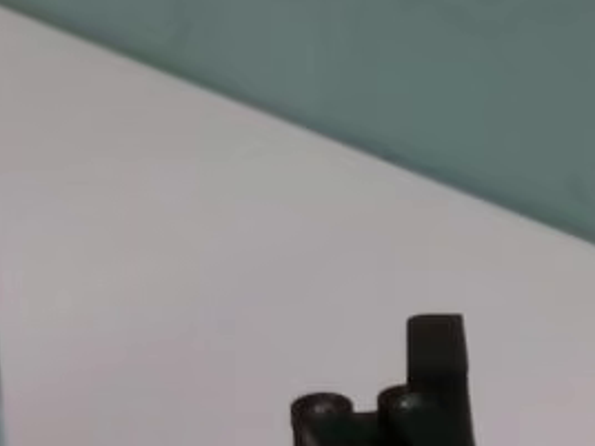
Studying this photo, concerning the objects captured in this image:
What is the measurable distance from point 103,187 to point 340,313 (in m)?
0.14

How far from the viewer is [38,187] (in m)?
0.53

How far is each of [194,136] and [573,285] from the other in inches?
7.87

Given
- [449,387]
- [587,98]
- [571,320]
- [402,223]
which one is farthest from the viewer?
[402,223]

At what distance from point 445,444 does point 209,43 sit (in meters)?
0.50

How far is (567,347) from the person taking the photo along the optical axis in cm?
41.2

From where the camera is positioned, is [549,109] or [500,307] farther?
[549,109]

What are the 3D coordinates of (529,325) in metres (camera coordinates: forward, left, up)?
(0.425, -0.074, -0.033)

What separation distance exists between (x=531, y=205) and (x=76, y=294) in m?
0.17

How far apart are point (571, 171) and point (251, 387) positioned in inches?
6.00

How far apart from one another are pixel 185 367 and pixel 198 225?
0.10 meters

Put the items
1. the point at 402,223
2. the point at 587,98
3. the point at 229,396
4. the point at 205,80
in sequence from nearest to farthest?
the point at 229,396 → the point at 587,98 → the point at 402,223 → the point at 205,80

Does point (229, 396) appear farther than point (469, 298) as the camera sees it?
No

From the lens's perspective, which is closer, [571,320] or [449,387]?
[449,387]

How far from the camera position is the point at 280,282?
0.46 meters

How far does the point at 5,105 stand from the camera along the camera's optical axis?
62.1 cm

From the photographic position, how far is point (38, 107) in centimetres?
61.7

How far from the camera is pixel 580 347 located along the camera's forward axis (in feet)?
1.35

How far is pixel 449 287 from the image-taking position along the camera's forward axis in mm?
448

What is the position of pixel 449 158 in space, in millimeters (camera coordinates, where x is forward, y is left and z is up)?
(524, -60, 25)

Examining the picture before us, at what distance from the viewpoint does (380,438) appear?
14.3cm

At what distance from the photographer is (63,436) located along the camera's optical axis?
378 millimetres

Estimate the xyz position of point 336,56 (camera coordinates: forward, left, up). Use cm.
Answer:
(55.7, -1.6, 6.9)
